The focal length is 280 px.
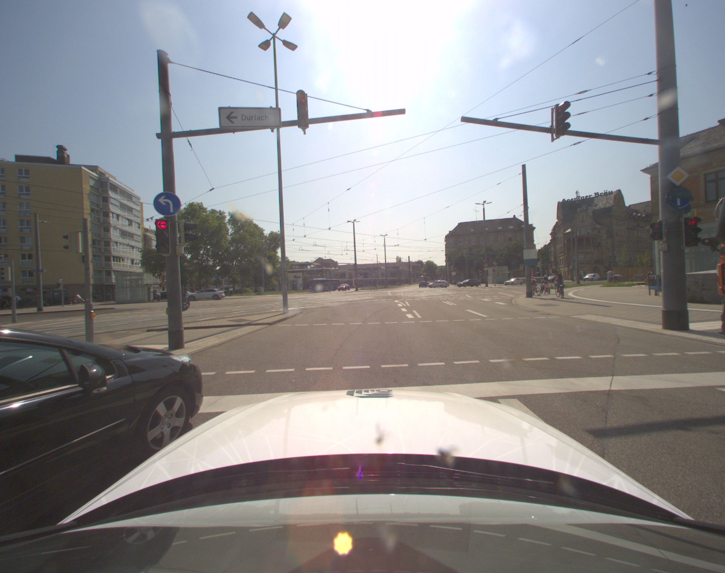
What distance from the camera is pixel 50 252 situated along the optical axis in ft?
153

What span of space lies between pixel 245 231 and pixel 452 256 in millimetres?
55076

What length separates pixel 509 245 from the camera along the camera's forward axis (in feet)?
247

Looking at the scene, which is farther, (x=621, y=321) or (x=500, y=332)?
(x=621, y=321)

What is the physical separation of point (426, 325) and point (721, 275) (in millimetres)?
7039

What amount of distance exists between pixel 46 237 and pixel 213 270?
25.5 meters

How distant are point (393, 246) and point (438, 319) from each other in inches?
804

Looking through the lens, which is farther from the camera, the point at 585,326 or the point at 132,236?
the point at 132,236

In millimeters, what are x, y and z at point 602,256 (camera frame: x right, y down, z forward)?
(68159, -8556, 79002)

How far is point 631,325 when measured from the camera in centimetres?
891

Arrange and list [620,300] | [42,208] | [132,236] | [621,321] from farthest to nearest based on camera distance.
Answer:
[132,236]
[42,208]
[620,300]
[621,321]

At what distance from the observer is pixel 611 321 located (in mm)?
9872

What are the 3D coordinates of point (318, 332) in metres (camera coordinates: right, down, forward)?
(-1.41, 1.45, 9.13)

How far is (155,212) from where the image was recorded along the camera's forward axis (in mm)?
6649

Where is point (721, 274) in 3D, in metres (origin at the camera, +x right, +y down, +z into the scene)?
(5.52, -0.18, 4.27)

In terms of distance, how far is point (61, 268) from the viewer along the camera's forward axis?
46941mm

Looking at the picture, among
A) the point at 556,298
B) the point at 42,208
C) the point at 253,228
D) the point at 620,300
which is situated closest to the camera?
the point at 620,300

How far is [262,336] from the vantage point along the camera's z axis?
8542mm

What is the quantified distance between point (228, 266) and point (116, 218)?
21.5 m

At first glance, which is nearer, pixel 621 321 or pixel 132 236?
pixel 621 321

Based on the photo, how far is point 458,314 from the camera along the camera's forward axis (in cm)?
1313

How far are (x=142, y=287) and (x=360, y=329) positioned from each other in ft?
143

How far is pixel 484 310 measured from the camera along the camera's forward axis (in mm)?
14741
